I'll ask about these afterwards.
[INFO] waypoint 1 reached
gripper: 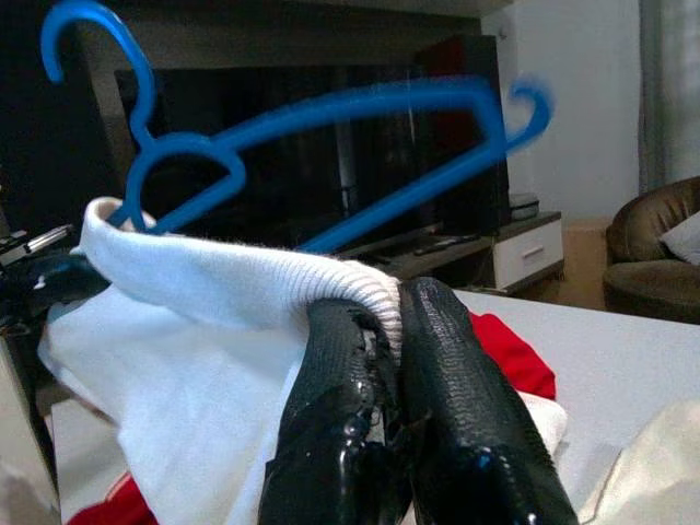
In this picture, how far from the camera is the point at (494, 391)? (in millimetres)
63

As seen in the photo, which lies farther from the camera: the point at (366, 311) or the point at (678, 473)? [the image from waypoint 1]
point at (678, 473)

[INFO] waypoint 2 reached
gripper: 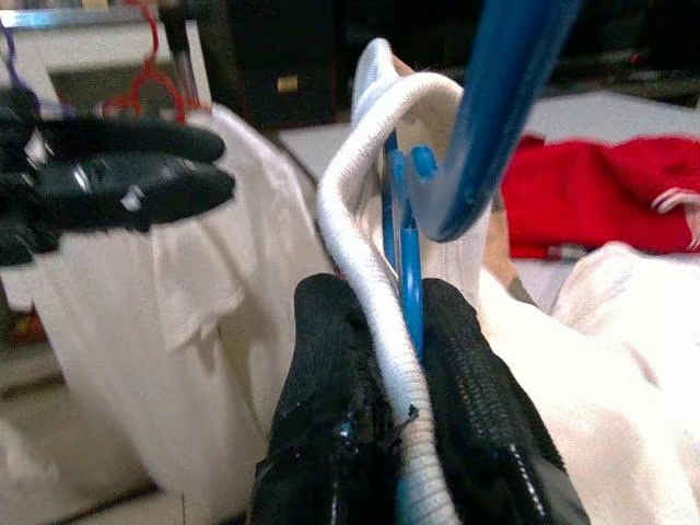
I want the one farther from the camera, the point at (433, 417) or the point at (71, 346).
point at (71, 346)

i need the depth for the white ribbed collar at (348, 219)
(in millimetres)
77

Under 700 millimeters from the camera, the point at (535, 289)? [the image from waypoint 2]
yes

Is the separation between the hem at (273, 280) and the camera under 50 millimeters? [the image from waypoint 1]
no

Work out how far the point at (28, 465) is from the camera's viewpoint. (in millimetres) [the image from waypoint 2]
853

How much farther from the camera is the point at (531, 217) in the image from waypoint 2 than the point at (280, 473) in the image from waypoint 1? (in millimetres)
320

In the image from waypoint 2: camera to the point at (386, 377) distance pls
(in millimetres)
63

